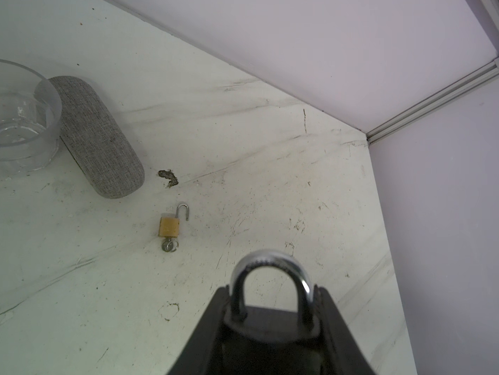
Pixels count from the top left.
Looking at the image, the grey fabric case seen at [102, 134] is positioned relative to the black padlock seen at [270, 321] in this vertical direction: up.
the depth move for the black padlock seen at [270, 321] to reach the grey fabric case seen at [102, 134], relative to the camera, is farther
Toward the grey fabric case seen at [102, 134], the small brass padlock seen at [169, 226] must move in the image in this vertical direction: up.
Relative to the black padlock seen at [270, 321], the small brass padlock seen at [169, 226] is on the left in the image.
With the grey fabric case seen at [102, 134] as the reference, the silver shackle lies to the right in the picture.
